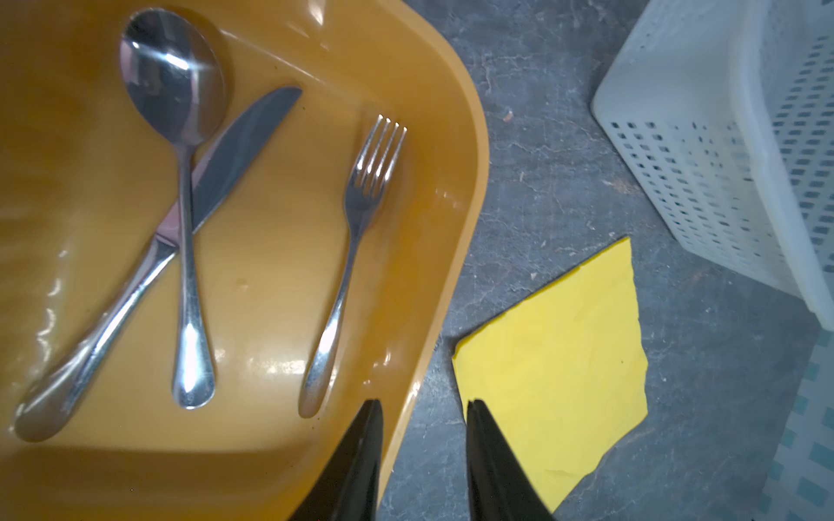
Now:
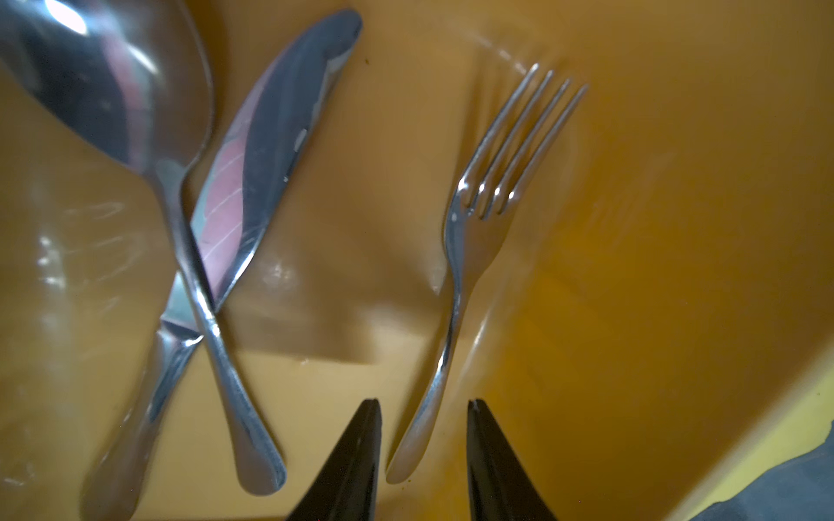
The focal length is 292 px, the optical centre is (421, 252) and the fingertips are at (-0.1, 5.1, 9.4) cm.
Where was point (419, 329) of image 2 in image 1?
[326, 257]
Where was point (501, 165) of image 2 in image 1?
[374, 166]
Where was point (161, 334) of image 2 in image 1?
[151, 242]
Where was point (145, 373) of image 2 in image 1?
[124, 280]
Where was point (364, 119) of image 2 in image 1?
[300, 134]
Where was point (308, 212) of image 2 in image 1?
[261, 180]
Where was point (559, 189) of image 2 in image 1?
[408, 182]
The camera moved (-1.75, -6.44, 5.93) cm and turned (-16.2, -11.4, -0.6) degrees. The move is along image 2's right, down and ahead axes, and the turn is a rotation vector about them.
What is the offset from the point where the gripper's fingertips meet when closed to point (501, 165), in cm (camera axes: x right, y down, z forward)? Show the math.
Match in image 1: (374, 166)
Lens distortion: small
With the camera's turn undone = (374, 166) rotated by (16.2, 11.4, 0.6) degrees = (432, 67)
Parallax in y = 67 - 165 = -98 px
Pixels from centre = 67 - 252 = -185 px
Depth = (focal length · move down - pixels from centre · move ahead) / parallax = (292 · (-6.44) - (-185) · 5.93) / (-98) = (-1880.48 - (-1097.05)) / (-98) = -783.43 / (-98) = 8.0 cm
Right of the camera ≈ 2.2 cm
Down from the camera ≈ -2.2 cm
Offset = (right, down, depth) - fingertips = (2.2, -2.2, 8.0) - (-0.1, 5.1, 9.4) = (2.3, -7.3, -1.4) cm
If I closed now, would that point be between the fingertips? no
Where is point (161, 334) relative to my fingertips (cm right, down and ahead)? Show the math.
Match in image 1: (151, 242)
Lens distortion: small
With the camera's turn undone = (151, 242) rotated by (16.2, 11.4, 0.6) degrees = (234, 161)
Parallax in y = 161 - 334 = -173 px
Pixels from centre = 161 - 252 = -91 px
Depth = (focal length · move down - pixels from centre · move ahead) / parallax = (292 · (-6.44) - (-91) · 5.93) / (-173) = (-1880.48 - (-539.63)) / (-173) = -1340.85 / (-173) = 7.8 cm
Right of the camera = (x - centre x) · depth / focal length = (161 - 421) · 7.8 / 292 = -6.9 cm
Down from the camera = (y - centre y) · depth / focal length = (334 - 252) · 7.8 / 292 = 2.2 cm
Offset = (right, down, depth) - fingertips = (-6.9, 2.2, 7.8) - (-0.1, 5.1, 9.4) = (-6.8, -2.9, -1.6) cm
If I closed now, would that point be between the fingertips? no
